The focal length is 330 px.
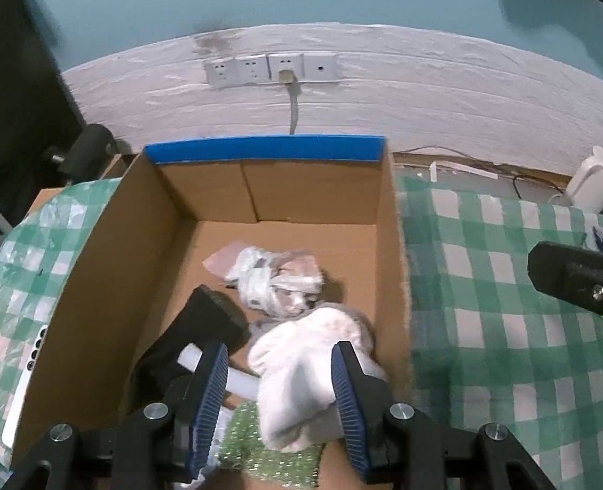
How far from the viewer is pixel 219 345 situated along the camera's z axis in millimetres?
105

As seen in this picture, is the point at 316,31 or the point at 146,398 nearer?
the point at 146,398

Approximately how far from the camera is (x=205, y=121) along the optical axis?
0.895 meters

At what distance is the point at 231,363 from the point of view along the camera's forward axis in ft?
0.852

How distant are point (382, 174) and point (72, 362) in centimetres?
29.0

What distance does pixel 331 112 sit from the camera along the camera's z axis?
834 millimetres

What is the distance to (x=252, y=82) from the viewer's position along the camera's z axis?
78.0cm

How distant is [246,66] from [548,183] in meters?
0.998

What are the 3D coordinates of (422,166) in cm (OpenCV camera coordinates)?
(36.3, -23.7, 91.3)

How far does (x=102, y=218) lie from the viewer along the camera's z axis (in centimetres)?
23.0

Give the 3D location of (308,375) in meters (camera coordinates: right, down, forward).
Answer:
(0.005, 0.071, 0.171)

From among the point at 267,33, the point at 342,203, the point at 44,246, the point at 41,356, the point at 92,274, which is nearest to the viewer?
the point at 41,356

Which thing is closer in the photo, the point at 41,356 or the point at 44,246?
the point at 41,356

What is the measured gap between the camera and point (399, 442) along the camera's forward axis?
6.6 cm

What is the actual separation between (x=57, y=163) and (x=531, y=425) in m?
1.177

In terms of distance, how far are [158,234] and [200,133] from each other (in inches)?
28.38

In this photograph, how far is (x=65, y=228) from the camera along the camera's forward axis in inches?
14.82
